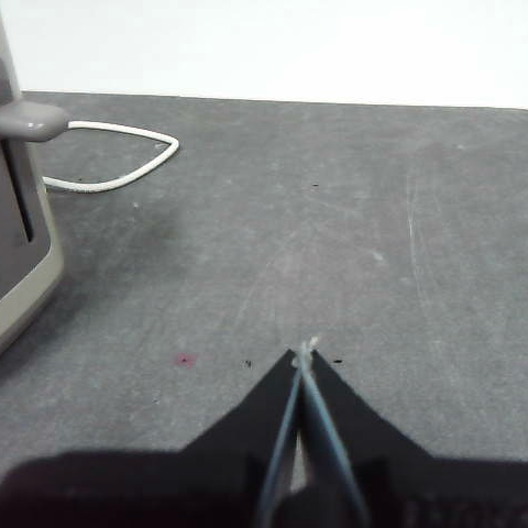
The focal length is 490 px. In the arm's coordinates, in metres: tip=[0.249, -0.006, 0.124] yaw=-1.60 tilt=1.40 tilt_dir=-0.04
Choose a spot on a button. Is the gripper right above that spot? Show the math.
Button: pixel (30, 120)
Spot straight below the gripper: below the picture
Offset right in the picture ~ -0.132 m
Offset up in the picture ~ 0.134 m
Picture right, in the arm's axes = (cos(yaw), sin(yaw)) = (cos(-1.60), sin(-1.60)) = (-0.029, -1.000)
Picture up, in the arm's axes = (-sin(yaw), cos(yaw)) = (1.000, -0.029)
Move = offset right * picture right + offset up * picture up = -0.132 * (-0.029, -1.000) + 0.134 * (1.000, -0.029) = (0.138, 0.128) m
Target = tip + move = (0.249, -0.006) + (0.138, 0.128) = (0.387, 0.122) m
Distance to move = sqrt(0.138**2 + 0.128**2) = 0.188 m
Lined up (within 0.02 m)? 0.188 >= 0.02, so no
